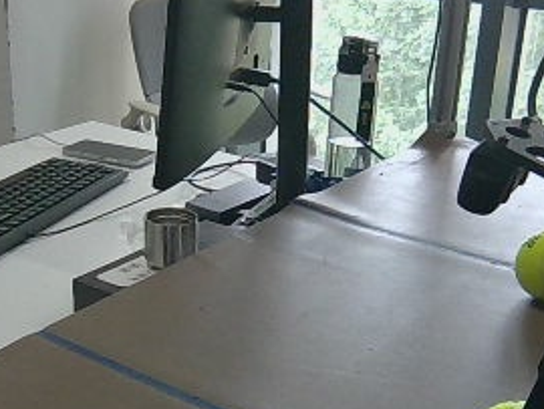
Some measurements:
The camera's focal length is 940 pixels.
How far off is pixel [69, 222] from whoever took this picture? Seen from the camera, pixel [69, 222] lies at a depth of 128 centimeters.
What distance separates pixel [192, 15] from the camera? The depth of pixel [192, 15] is 99 centimeters.
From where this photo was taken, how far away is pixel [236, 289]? The estimated depth of pixel [236, 289] from the camera is 87 centimeters.
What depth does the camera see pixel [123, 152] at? Measured from the camera, pixel [123, 152] is 157 centimeters away.
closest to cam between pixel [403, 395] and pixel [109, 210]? In the depth comparison of pixel [403, 395] and pixel [109, 210], the closer one is pixel [403, 395].
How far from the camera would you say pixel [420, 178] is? Along the camera's viewing axis, pixel [420, 178] is 122 centimeters out.
